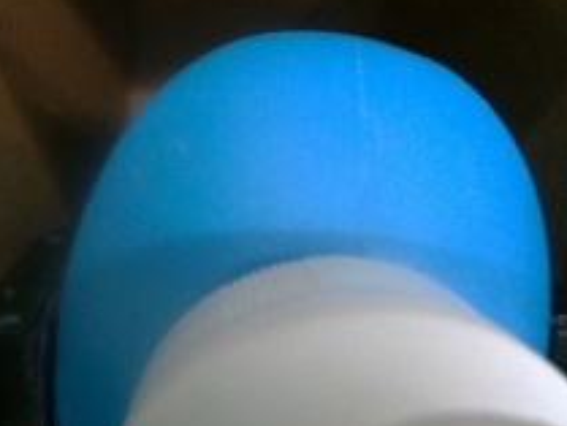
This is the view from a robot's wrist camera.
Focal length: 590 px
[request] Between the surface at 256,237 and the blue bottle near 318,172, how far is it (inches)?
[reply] 0.4 in
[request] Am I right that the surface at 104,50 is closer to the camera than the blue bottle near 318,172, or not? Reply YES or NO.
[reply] NO
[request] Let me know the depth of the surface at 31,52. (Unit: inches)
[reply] 3.9 in
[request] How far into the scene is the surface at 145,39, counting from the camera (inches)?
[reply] 8.4 in
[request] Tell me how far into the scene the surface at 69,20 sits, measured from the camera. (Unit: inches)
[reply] 4.9 in
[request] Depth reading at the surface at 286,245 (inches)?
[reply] 2.9 in
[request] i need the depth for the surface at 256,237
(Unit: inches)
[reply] 2.9 in
